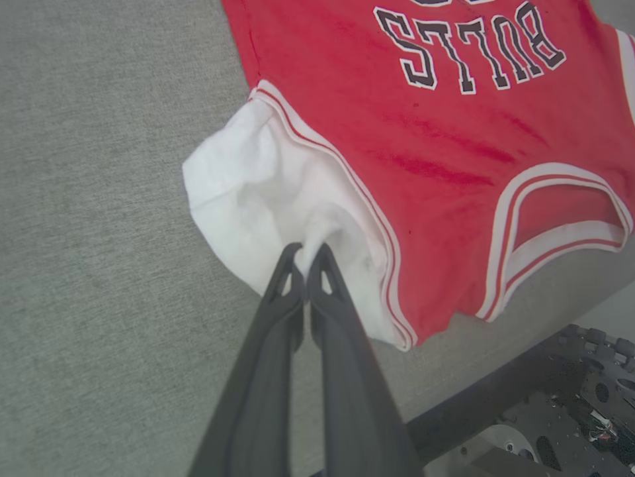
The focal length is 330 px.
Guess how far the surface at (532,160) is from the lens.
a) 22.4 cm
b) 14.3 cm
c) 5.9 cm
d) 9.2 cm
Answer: a)
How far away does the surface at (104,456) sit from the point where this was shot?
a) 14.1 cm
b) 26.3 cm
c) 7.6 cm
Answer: a)
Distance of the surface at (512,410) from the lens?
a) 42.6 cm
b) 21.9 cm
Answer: a)
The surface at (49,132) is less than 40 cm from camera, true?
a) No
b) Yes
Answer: b)
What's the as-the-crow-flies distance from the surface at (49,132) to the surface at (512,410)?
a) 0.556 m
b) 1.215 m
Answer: a)
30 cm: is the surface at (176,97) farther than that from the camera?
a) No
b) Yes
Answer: a)
